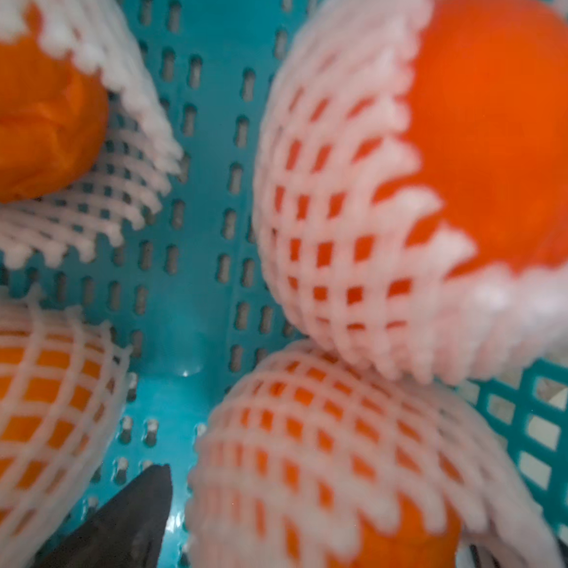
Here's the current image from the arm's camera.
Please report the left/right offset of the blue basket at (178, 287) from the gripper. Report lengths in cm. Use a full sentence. Compared with the fingertips, the blue basket at (178, 287) sits off to the side by 5.1 cm to the left.
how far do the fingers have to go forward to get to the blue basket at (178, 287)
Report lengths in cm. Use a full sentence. The approach-axis offset between the TCP and the blue basket at (178, 287) is 4.3 cm.
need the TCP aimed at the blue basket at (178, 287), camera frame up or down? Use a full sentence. Seen from the hand camera, aiming at the blue basket at (178, 287) calls for a shift up.
